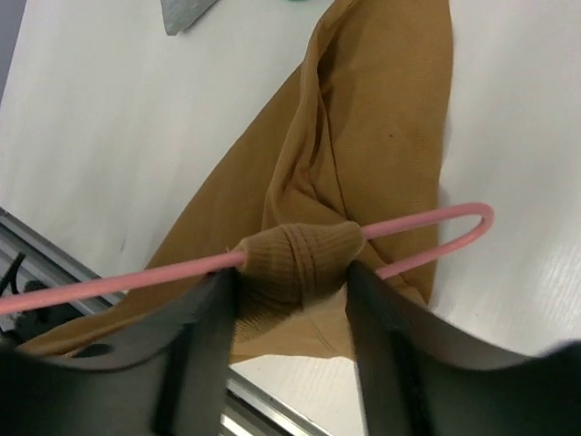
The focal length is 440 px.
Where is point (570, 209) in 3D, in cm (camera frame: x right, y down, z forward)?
(16.3, -0.5, 24.9)

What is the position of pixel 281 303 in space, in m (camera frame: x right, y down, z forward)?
(-0.003, 0.028, 0.144)

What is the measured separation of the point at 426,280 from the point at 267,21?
0.242 meters

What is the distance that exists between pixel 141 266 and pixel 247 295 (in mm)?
304

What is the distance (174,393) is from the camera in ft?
0.245

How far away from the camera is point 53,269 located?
489mm

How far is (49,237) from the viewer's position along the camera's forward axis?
49.0 centimetres

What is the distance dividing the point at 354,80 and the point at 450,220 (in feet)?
0.394

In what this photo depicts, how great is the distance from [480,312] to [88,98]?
17.10 inches

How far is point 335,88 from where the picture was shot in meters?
0.317

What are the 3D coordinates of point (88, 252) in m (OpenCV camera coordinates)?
(-0.213, 0.036, 0.457)

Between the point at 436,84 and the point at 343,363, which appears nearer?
the point at 436,84

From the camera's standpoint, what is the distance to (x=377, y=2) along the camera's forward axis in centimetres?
29.8

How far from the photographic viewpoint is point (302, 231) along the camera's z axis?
14.4 centimetres

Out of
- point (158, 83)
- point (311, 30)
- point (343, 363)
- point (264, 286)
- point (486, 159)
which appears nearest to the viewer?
point (264, 286)

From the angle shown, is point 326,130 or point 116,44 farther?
point 116,44

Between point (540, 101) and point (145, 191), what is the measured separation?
1.099 feet

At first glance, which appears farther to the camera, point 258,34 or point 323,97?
point 258,34

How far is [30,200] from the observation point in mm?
512

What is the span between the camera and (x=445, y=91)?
284 millimetres

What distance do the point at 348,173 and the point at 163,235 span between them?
0.627 feet

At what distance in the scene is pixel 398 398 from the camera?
0.079m

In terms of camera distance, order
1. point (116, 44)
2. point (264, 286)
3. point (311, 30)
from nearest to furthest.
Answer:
point (264, 286) < point (311, 30) < point (116, 44)
